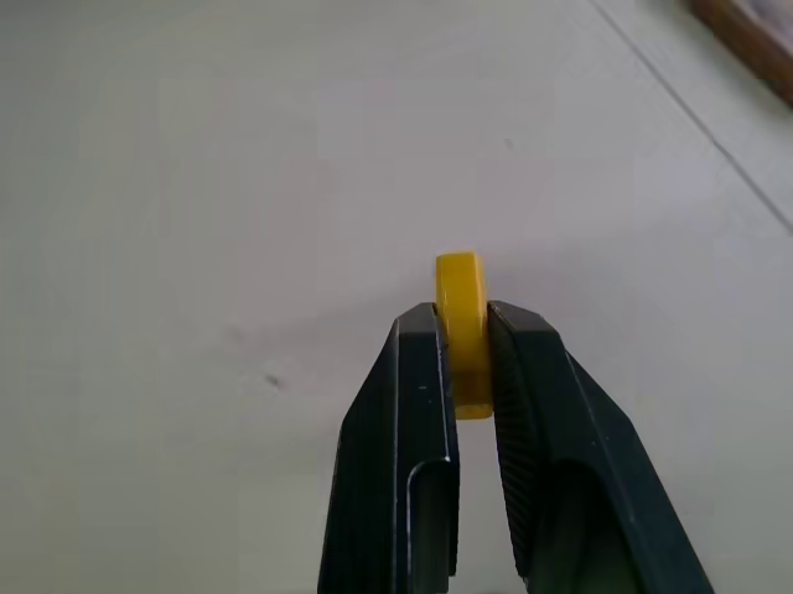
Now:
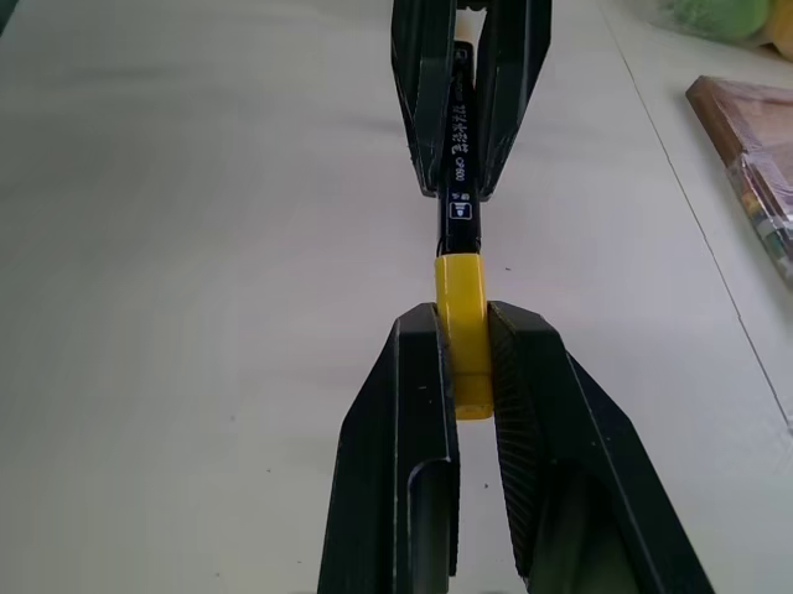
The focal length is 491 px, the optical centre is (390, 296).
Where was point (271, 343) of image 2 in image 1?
[93, 121]
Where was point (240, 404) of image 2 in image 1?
[71, 175]
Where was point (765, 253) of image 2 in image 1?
out of view
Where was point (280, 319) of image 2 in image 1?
[98, 100]
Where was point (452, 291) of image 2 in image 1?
moved
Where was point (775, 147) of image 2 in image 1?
out of view
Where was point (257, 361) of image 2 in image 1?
[81, 139]
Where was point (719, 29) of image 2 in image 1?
out of view
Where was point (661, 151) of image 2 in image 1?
out of view
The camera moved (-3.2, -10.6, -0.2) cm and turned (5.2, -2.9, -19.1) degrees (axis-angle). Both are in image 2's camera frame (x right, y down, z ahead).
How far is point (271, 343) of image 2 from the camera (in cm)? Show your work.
Same point in image 1: (93, 121)
Lens distortion: small
Without the rotation = (93, 121) rotated by (-5.2, 2.9, 19.1) degrees = (196, 95)
Shift in y = 95 - 343 = -248 px
Pixels from centre = 95 - 296 = -201 px
Depth = (focal length * move down - pixels from centre * move ahead) / shift = (491 * (-10.6) - (-201) * (-0.2)) / (-248) = (-5204.6 - 40.2) / (-248) = -5244.8 / (-248) = 21.1 cm
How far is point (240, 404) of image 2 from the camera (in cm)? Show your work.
Same point in image 1: (71, 175)
Lens distortion: small
Without the rotation = (71, 175) rotated by (-5.2, 2.9, 19.1) degrees = (159, 136)
Shift in y = 136 - 404 = -268 px
Pixels from centre = 136 - 296 = -160 px
Depth = (focal length * move down - pixels from centre * move ahead) / shift = (491 * (-10.6) - (-160) * (-0.2)) / (-268) = (-5204.6 - 32) / (-268) = -5236.6 / (-268) = 19.5 cm
